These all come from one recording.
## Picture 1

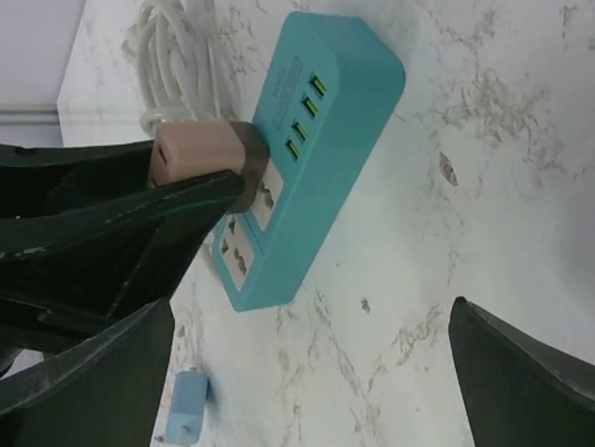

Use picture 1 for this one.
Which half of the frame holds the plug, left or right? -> left
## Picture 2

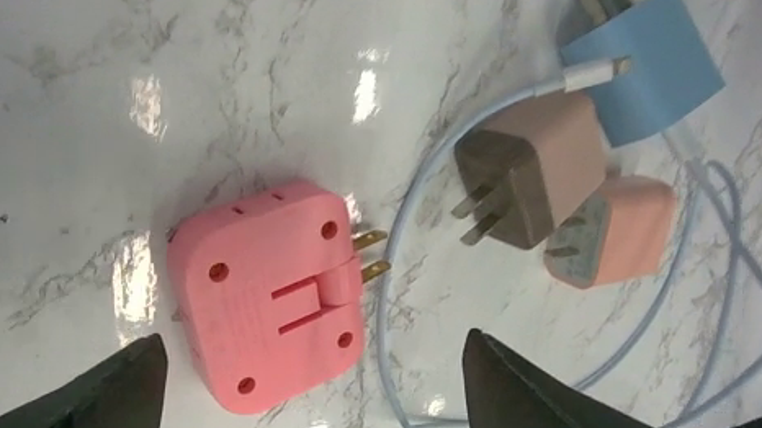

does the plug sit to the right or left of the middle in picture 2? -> right
